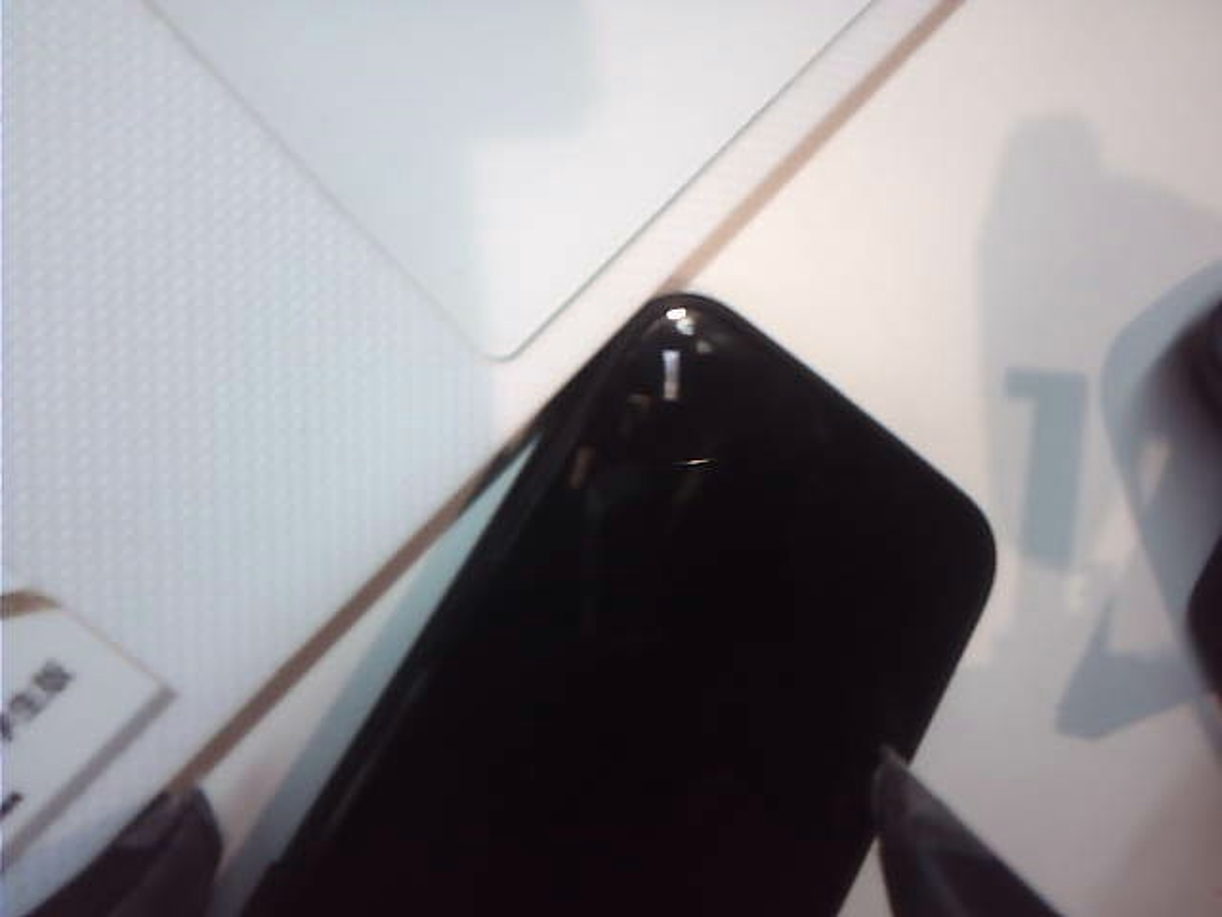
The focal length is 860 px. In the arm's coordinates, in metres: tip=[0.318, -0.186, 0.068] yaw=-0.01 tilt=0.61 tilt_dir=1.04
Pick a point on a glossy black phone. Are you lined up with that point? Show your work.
Glossy black phone: pixel (718, 593)
Going straight down, the gripper lands at: (493, 731)
Offset right in the image ≈ 0.034 m
Offset up in the image ≈ 0.019 m
Image right, in the arm's axes = (cos(yaw), sin(yaw)) = (cos(-0.01), sin(-0.01)) = (1.000, -0.010)
Image up, in the arm's axes = (-sin(yaw), cos(yaw)) = (0.010, 1.000)
Move = offset right × image right + offset up × image up = 0.034 × (1.000, -0.010) + 0.019 × (0.010, 1.000) = (0.034, 0.019) m
Target = tip + move = (0.318, -0.186) + (0.034, 0.019) = (0.352, -0.167) m
Length of the move = √(0.034² + 0.019²) = 0.039 m
Lined up (within 0.02 m)? 0.039 ≥ 0.02, so no
